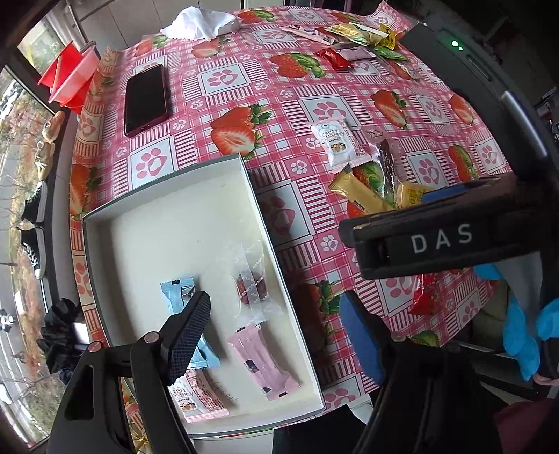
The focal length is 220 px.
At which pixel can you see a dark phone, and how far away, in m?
(146, 99), 0.244 m

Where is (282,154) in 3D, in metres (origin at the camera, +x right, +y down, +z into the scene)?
(0.008, -0.102, 0.249)

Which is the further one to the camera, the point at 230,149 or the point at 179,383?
the point at 230,149

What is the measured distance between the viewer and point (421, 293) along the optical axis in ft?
0.737

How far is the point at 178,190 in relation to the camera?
0.754 feet

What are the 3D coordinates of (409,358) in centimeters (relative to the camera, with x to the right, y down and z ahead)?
(5.0, 4.5, 6.1)

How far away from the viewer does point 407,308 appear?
0.231 meters

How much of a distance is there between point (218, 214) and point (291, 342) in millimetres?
162

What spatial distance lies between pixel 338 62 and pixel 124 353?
44.8cm

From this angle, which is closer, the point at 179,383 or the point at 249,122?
the point at 179,383

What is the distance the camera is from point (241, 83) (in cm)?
26.6

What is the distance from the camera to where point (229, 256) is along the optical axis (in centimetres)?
22.3

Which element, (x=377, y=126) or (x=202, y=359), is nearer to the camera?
(x=202, y=359)

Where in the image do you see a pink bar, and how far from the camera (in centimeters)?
(258, 363), 19.6 centimeters

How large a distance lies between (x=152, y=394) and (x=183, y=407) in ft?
0.667

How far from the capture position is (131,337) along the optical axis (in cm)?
19.9

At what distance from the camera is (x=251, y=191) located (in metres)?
0.207

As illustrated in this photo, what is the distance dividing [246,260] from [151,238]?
116mm

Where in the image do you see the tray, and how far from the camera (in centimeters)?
(167, 209), 22.6 centimeters

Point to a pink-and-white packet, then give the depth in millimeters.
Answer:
(198, 399), 179 millimeters

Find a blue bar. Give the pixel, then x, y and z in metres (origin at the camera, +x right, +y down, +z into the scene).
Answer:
(176, 291), at (-0.104, 0.056, 0.204)

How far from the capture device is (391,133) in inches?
10.56

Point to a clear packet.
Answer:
[252,283]
